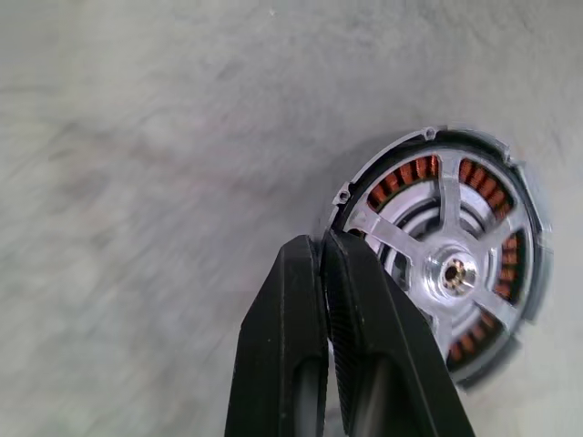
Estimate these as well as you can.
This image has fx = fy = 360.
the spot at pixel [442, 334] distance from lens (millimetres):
116
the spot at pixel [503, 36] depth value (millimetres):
179
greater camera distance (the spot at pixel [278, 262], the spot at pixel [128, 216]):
spot at pixel [128, 216]
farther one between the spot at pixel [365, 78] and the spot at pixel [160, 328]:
spot at pixel [365, 78]
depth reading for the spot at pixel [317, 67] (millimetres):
146
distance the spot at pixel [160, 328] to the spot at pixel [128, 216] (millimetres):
39
